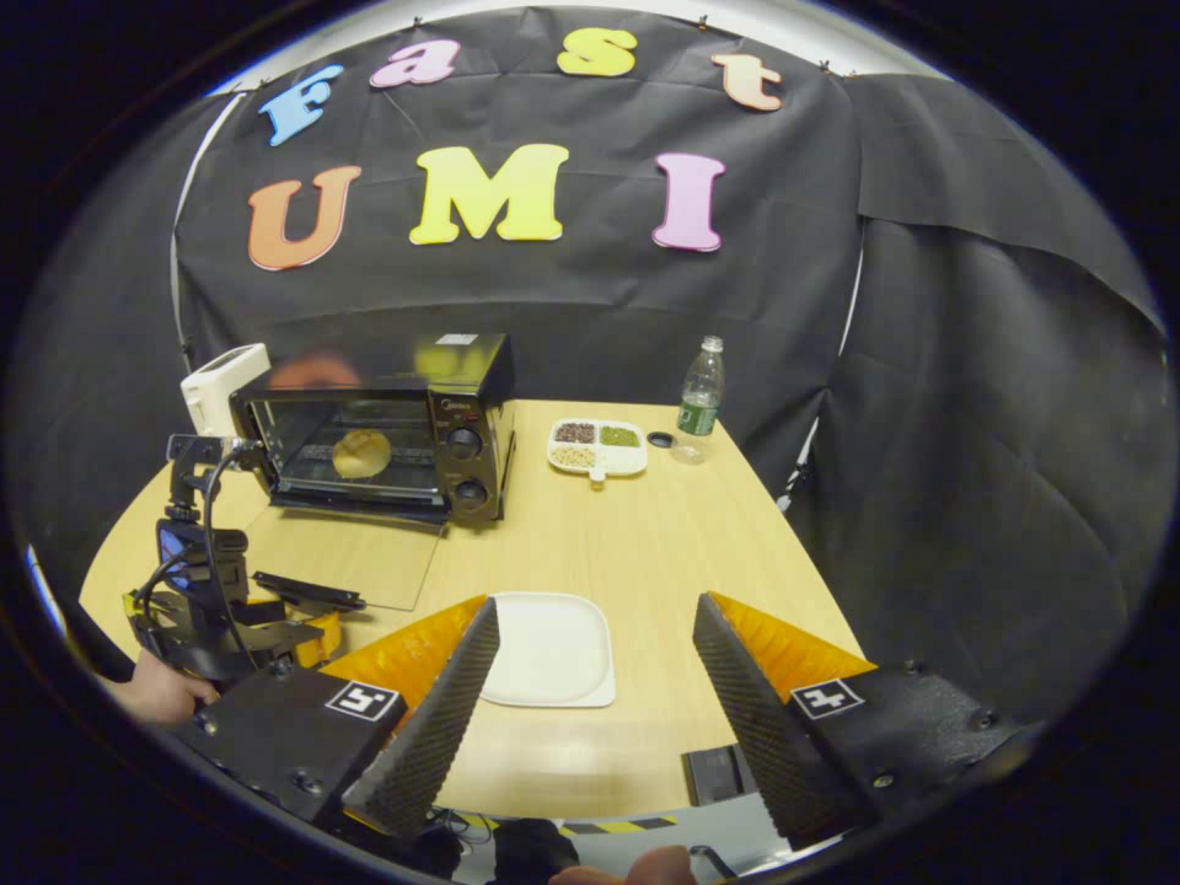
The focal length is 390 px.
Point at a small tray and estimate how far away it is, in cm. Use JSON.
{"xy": [618, 459], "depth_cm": 59.6}
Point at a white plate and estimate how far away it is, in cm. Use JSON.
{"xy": [553, 671], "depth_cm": 29.8}
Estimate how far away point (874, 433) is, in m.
0.738
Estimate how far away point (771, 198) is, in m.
0.691
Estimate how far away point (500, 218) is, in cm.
72.5
